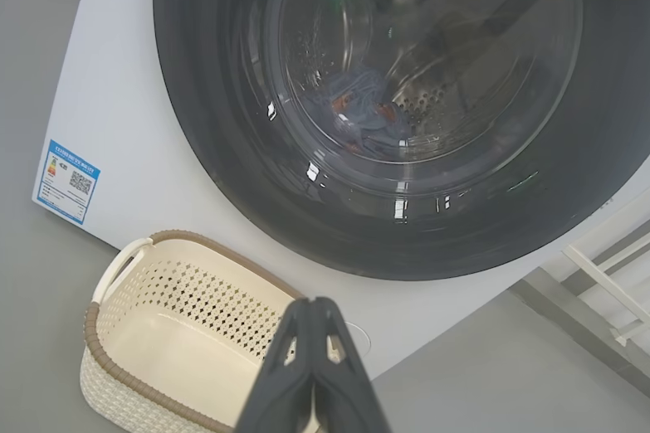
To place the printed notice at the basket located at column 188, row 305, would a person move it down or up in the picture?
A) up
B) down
B)
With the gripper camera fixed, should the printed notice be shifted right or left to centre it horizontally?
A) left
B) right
B)
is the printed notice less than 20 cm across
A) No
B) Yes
B)
